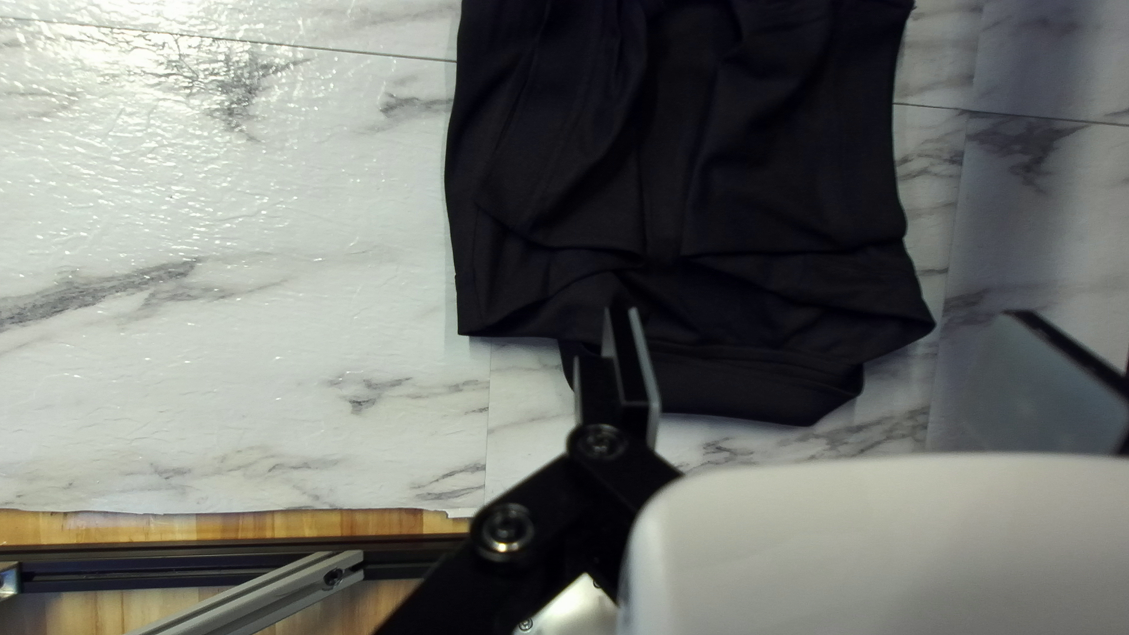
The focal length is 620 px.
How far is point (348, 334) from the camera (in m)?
0.370
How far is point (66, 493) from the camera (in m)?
0.359
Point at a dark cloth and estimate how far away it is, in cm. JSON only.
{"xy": [672, 186], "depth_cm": 37.4}
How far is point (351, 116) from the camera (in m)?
0.354
